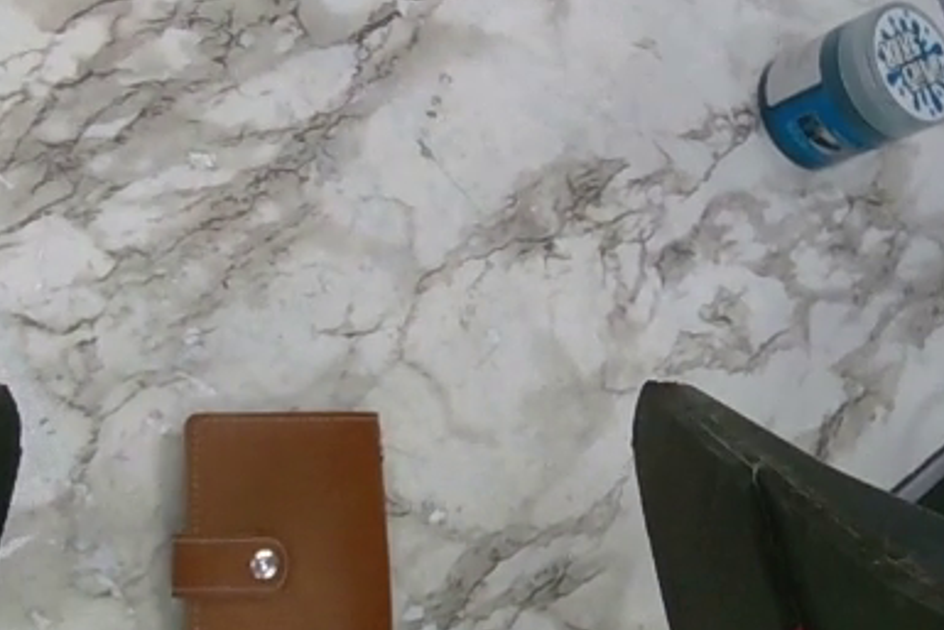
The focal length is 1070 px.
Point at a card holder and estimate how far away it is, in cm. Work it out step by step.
Position in the image: (285, 540)
Edge pixels: (172, 573), (389, 560)
Apparent size = sqrt((389 - 172)^2 + (573 - 560)^2) = 217 px
True size: about 8.0 cm
Distance from the camera = focal length * true size / apparent size = 1070 * 8.0 / 217 = 39.4 cm
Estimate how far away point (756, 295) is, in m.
0.525
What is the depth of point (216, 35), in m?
0.421
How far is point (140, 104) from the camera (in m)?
0.401
